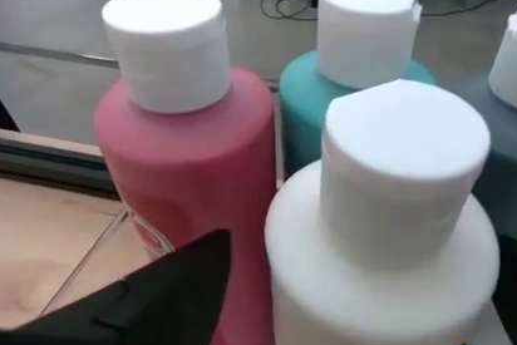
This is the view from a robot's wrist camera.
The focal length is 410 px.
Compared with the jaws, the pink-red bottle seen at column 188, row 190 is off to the left.
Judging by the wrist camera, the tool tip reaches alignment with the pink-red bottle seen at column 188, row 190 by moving up.
